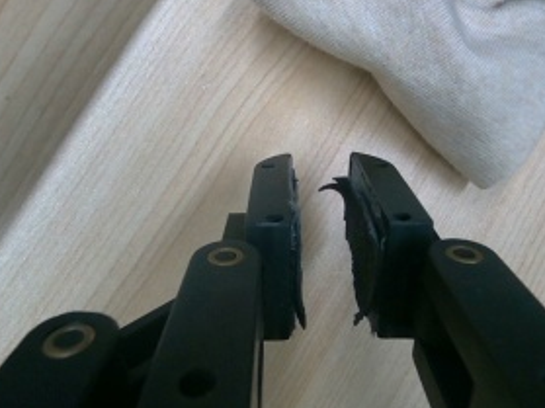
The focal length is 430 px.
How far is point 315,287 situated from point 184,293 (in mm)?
67

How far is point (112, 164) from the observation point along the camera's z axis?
0.117m

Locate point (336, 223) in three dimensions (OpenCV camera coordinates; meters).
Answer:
(0.019, 0.006, 0.124)

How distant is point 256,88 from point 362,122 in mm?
33

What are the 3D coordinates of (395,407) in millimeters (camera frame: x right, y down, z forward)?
(37, 61, 126)

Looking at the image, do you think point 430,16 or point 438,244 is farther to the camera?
point 430,16

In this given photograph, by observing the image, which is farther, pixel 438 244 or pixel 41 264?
pixel 41 264

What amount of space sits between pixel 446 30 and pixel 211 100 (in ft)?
0.218

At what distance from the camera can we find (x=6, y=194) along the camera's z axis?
0.115 meters

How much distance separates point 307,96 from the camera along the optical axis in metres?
0.123

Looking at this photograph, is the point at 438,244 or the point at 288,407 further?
the point at 288,407

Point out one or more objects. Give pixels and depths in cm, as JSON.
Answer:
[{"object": "cloth", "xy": [452, 51], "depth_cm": 11.1}]

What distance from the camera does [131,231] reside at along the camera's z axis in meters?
0.118

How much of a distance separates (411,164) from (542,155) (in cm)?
4.5

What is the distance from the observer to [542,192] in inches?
5.17

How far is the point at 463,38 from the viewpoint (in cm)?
11.2

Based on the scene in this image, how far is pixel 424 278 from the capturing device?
0.242 ft

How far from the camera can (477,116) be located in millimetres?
114
